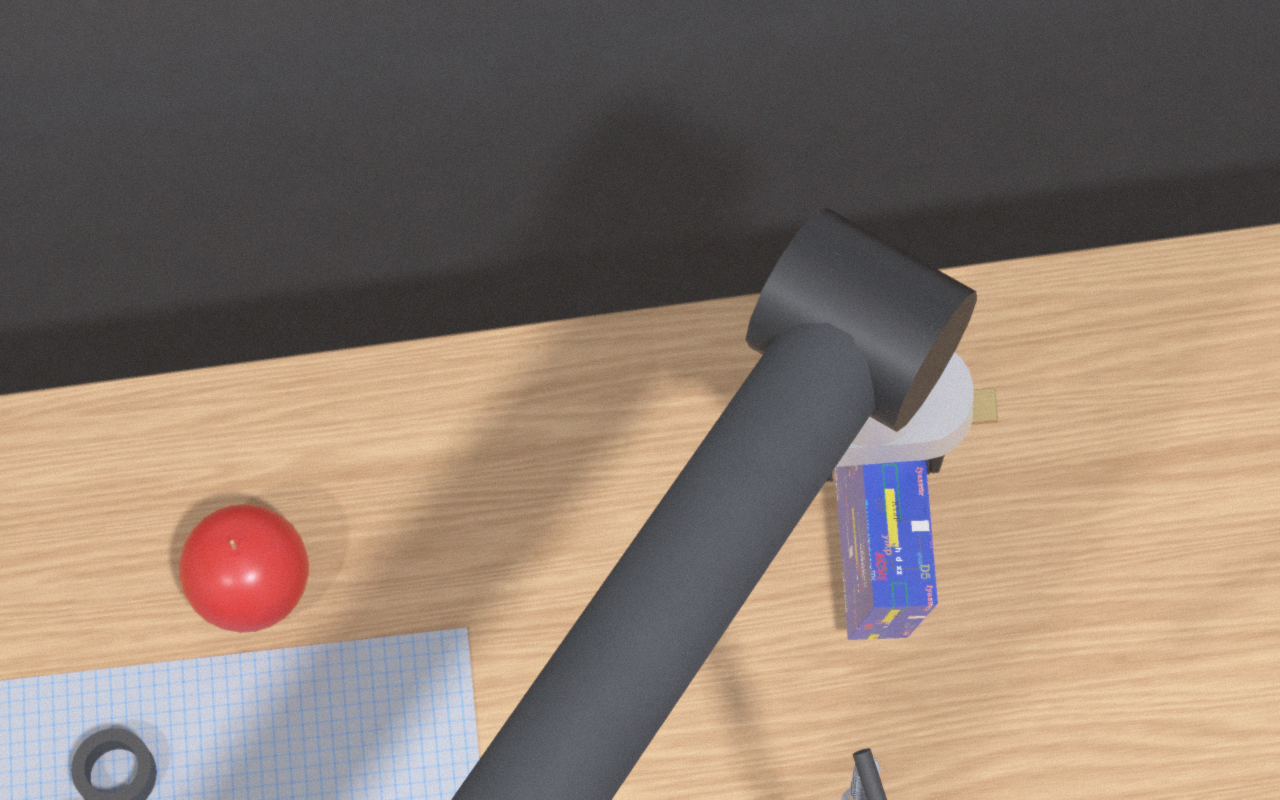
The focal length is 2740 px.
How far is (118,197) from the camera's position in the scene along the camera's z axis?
77.89 inches

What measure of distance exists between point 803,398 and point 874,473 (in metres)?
0.32

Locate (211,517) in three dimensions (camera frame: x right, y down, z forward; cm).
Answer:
(-25.8, 7.1, 164.7)

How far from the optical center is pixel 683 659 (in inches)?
47.61

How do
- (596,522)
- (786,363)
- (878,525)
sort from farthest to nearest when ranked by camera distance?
(596,522)
(878,525)
(786,363)

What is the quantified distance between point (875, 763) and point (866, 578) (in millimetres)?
332

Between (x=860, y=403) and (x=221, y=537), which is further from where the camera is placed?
(x=221, y=537)

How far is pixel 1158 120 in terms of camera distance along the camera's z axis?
209.3 cm

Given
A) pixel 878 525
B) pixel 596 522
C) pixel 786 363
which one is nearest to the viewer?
pixel 786 363

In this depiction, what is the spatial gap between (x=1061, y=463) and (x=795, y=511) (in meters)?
0.50

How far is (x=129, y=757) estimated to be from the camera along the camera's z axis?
1.65 m

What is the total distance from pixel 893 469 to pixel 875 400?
289mm

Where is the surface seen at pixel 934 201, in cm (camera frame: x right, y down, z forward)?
(23.3, -15.7, 216.8)

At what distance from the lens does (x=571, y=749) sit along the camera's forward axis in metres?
1.18

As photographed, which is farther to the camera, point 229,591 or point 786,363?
point 229,591

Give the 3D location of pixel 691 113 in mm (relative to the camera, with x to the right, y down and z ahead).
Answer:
(37, -207, 1981)

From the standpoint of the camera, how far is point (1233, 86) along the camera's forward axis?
205.9cm

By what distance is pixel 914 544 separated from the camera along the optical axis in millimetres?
1553

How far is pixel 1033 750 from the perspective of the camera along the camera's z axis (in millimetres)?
1643

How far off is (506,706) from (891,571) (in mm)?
266

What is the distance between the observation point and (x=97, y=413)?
1742 mm

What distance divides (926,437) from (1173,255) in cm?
41.3
